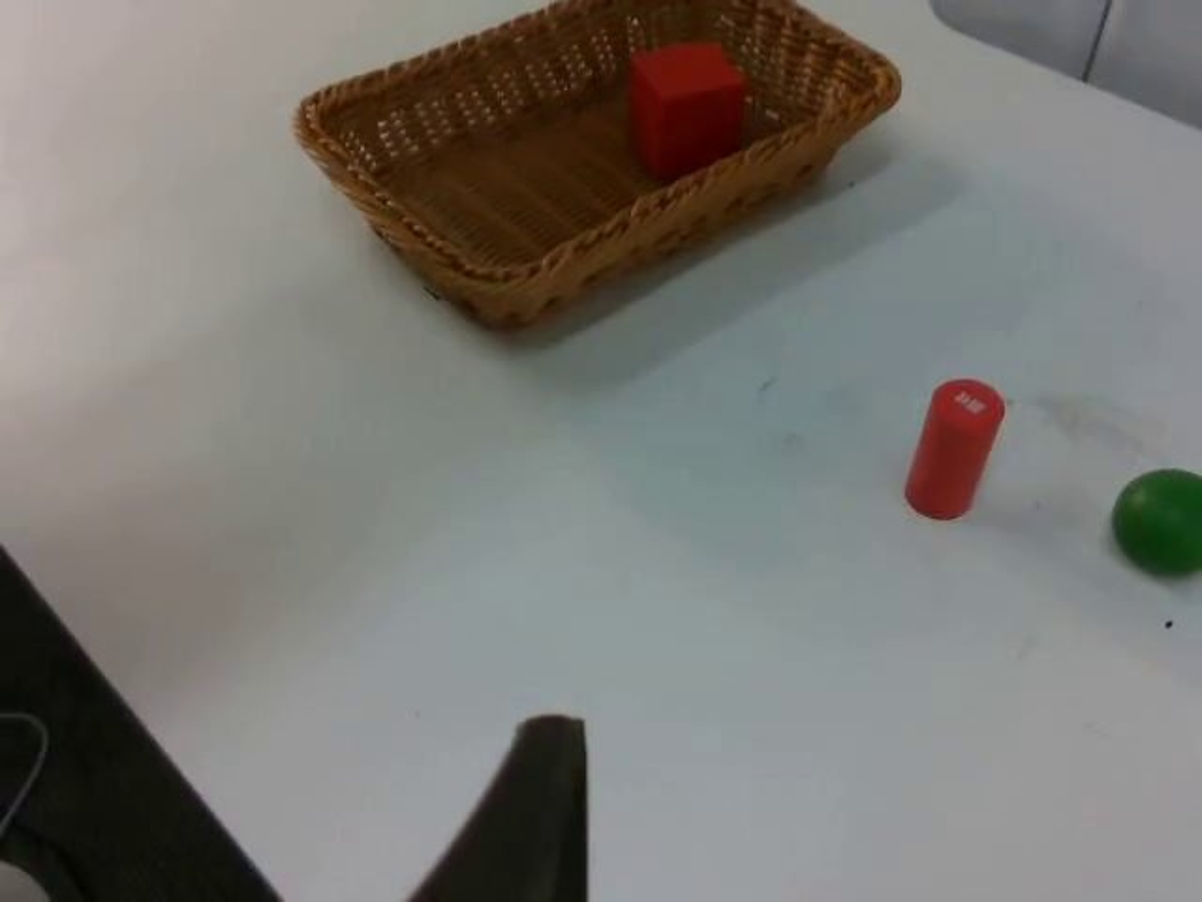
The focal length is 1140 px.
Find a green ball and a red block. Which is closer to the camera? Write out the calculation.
Green ball: at (1157, 508), depth: about 46.2 cm
Red block: at (686, 89), depth: about 60.4 cm
Compare the depths: 46.2 < 60.4
Answer: green ball
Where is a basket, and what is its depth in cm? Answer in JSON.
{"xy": [481, 151], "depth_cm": 66.3}
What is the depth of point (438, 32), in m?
0.781
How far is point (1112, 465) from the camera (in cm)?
52.2
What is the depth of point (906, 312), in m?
0.591
